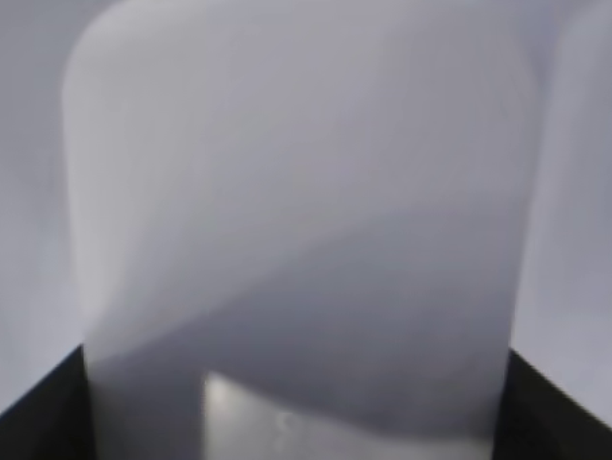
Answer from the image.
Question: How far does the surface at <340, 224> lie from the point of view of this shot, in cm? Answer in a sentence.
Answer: Seen from the camera, the surface at <340, 224> lies at a depth of 9.2 cm.

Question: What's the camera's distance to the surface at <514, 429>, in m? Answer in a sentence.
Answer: In this image, the depth of the surface at <514, 429> is roughly 0.094 m.

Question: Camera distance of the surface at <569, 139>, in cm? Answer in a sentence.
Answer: Relative to the camera, the surface at <569, 139> sits at a depth of 21.1 cm.

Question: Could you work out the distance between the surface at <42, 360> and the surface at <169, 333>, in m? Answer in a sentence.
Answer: The 3D distance between the surface at <42, 360> and the surface at <169, 333> comes to 0.171 m.

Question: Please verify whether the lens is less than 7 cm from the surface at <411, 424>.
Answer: Nope

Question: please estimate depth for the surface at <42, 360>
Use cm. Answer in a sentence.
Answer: Measured from the camera, the surface at <42, 360> is 24.5 cm away.

